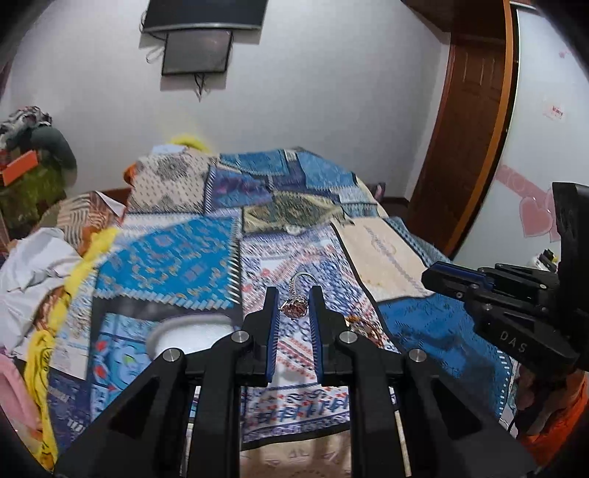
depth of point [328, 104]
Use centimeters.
141 cm, roughly.
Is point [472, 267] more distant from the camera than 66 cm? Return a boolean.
True
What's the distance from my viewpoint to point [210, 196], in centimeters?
60 cm from the camera.
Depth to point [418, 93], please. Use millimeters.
That's 1537 mm.
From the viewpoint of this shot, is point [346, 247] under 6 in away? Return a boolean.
False
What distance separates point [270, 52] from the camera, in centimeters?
Roughly 106 cm from the viewpoint.
